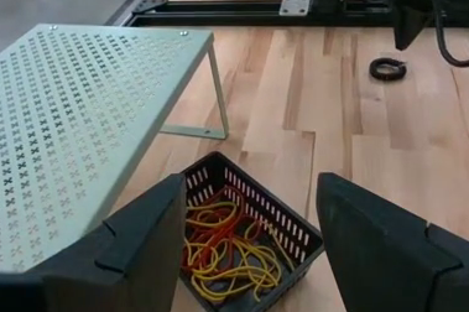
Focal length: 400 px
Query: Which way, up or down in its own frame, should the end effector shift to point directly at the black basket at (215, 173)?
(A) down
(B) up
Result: (A)
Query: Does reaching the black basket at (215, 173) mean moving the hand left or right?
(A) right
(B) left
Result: (B)
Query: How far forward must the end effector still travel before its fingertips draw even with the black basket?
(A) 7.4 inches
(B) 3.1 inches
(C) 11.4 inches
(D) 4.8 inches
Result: (C)
